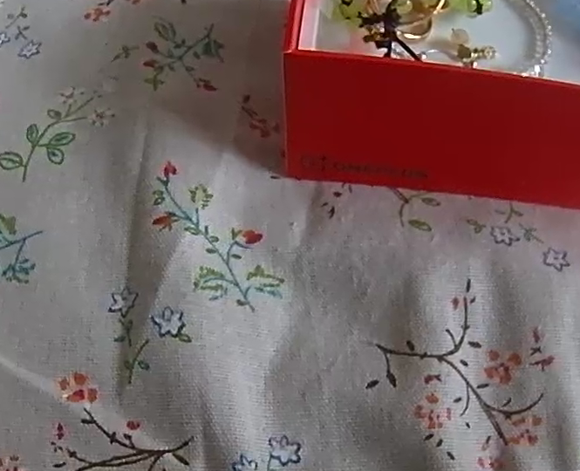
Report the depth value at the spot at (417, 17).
19.7 cm.

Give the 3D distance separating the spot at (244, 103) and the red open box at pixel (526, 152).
10.1 cm.

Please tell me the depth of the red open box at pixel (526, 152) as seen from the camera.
18.7 cm.

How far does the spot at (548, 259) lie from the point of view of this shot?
19.4 cm.

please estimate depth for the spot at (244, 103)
22.9 cm.

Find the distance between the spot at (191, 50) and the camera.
23.9 cm.

